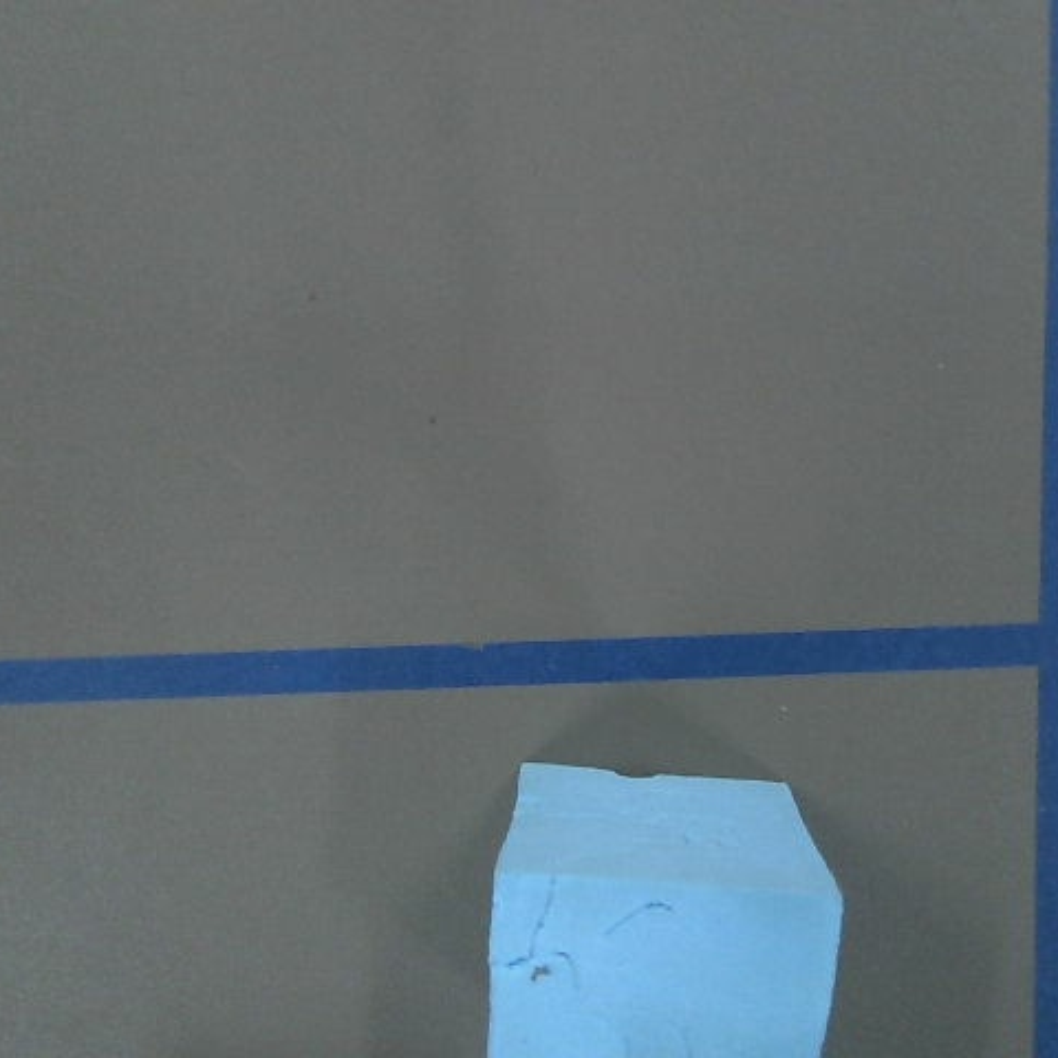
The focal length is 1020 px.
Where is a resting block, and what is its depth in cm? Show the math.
Position in the image: (666, 904)
Edges: (495, 909), (841, 916)
Span in pixels = √((841 − 495)² + (916 − 909)²) = 346 px
Actual span ≈ 6.0 cm
Distance = focal length × actual span ÷ span in pixels = 1020 × 6.0 ÷ 346 = 17.7 cm
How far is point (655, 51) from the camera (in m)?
0.216
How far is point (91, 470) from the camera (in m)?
0.222
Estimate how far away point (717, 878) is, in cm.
18.0
